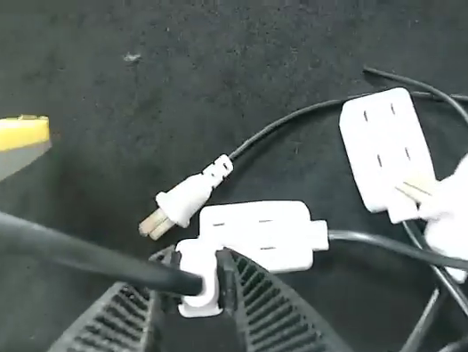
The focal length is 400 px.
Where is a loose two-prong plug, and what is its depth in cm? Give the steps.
Location: (183, 198)
Opposite edges: (139, 229), (225, 178)
Apparent size = √((225 - 139)² + (229 - 178)²) = 100 px
Physical size ≈ 4.8 cm
Depth = focal length × physical size / apparent size = 400 × 4.8 / 100 = 19.2 cm
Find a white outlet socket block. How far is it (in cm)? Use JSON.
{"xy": [255, 234], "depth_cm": 17.3}
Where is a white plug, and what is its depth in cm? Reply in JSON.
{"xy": [199, 257], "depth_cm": 12.7}
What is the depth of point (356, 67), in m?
0.206
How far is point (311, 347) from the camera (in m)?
0.088
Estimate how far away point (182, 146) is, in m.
0.214
